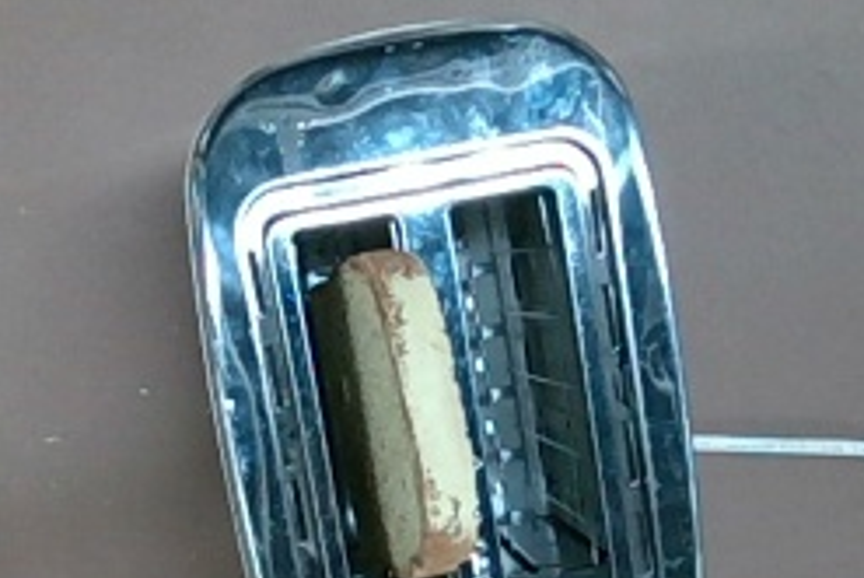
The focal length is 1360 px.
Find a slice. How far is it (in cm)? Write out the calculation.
Position in the image: (411, 408)
Endpoints: (376, 254), (444, 572)
Span in pixels = sqrt((444 - 376)^2 + (572 - 254)^2) = 325 px
Real span ≈ 10.1 cm
Distance = focal length * real span / span in pixels = 1360 * 10.1 / 325 = 42.3 cm
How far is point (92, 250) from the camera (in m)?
0.616
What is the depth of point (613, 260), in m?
0.441
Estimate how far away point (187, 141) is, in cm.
60.9
